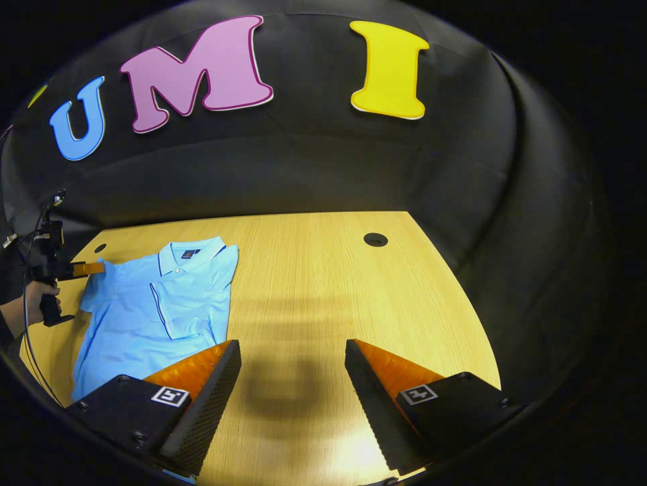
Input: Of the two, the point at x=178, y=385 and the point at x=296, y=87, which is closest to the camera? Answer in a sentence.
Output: Between the point at x=178, y=385 and the point at x=296, y=87, the one closer to the camera is the point at x=178, y=385.
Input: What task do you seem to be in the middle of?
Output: I seem to be helping to fold or arrange a piece of clothing.
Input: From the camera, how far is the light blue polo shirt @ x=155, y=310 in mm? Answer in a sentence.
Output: The range from the camera to the light blue polo shirt @ x=155, y=310 is 275 mm.
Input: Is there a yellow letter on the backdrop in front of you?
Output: Yes, there is a yellow letter I on the black backdrop.
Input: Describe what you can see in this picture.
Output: A light blue polo shirt lies on the left of a wooden table, with a hand holding another gripper beside it, my own gripper's black and orange jaws in front, and colourful letters on a black backdrop behind.
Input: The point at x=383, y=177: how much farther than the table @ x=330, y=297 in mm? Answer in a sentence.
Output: From the camera, the point at x=383, y=177 is more distant than the table @ x=330, y=297 by 162 mm.
